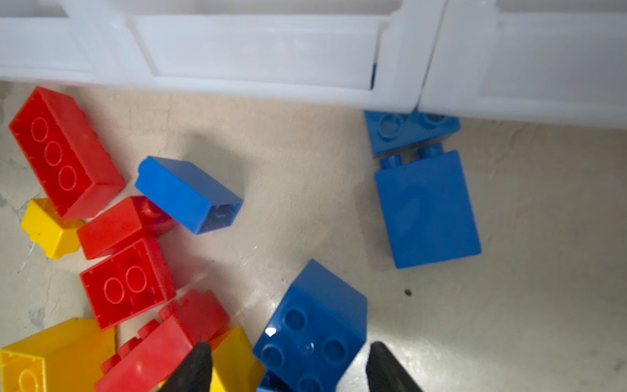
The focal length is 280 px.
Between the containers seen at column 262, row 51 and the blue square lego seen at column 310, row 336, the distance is 9.7 centimetres.
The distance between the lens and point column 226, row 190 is 14.1 centimetres.
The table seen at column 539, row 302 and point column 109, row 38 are 20.0 centimetres apart.
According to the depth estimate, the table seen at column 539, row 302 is 12.1 centimetres from the camera.
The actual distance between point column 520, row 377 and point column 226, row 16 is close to 17.8 centimetres.
